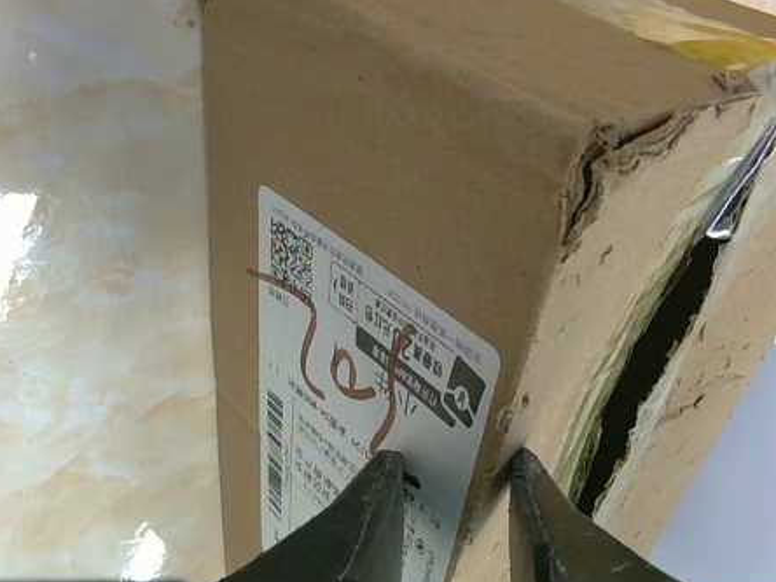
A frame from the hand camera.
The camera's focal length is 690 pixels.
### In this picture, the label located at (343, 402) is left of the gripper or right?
left

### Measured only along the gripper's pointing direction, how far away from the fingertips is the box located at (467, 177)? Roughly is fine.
0.01 metres

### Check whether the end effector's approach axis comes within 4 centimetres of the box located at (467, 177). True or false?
false

